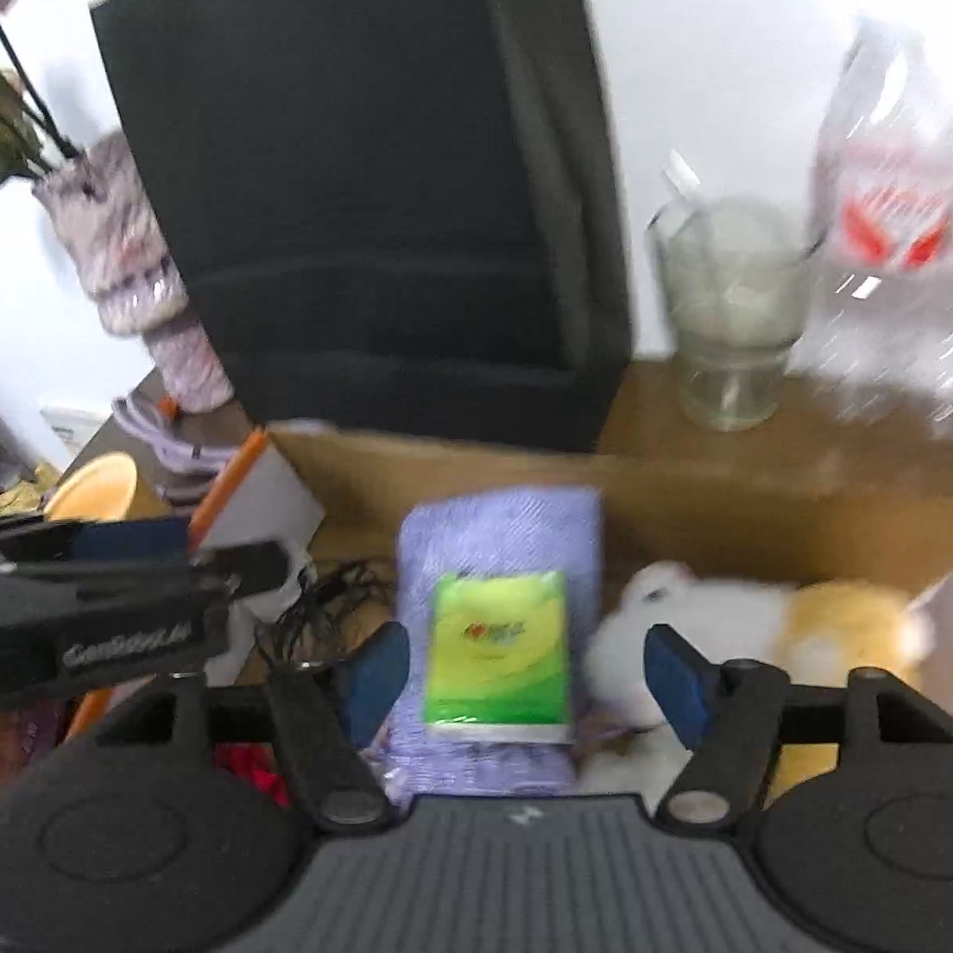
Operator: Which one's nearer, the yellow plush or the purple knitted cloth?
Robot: the yellow plush
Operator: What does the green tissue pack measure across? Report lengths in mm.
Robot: 51mm
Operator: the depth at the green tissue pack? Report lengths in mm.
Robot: 197mm
